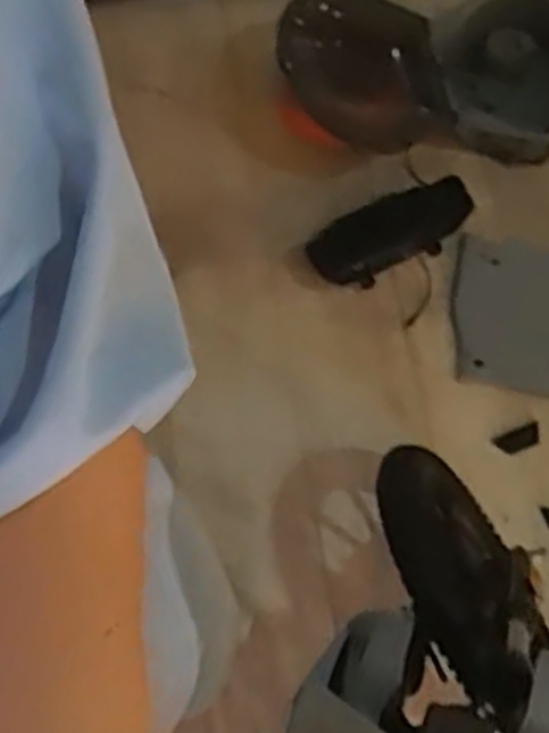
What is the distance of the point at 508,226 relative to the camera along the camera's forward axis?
151.5 cm

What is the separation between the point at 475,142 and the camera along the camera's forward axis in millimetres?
1483

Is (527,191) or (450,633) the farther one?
(527,191)

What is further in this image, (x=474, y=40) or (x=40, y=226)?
(x=474, y=40)

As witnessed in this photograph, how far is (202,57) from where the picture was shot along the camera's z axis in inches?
60.84

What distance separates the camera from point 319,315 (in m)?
1.484

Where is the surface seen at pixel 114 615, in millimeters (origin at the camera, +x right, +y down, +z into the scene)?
(-53, 81, 307)

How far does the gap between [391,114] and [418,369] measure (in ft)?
1.319

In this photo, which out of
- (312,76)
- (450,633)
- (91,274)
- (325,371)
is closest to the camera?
(91,274)

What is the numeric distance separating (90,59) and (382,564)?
1.162 metres

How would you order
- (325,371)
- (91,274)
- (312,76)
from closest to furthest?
(91,274), (312,76), (325,371)

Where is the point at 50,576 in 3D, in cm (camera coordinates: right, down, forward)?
(-7.5, 7.0, 31.2)

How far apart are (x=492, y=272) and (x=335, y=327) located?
0.867 ft

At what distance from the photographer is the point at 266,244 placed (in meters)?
1.499

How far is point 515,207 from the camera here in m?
1.502

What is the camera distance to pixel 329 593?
1.404 m

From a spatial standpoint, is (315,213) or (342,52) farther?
(315,213)

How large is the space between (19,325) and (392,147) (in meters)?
1.087

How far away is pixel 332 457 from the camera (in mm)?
1440

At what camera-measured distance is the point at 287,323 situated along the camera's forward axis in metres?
1.483

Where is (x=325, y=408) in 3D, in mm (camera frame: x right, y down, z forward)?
(80, 65, 1454)

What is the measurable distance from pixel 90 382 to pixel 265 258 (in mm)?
1202

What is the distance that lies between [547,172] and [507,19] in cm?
27.8
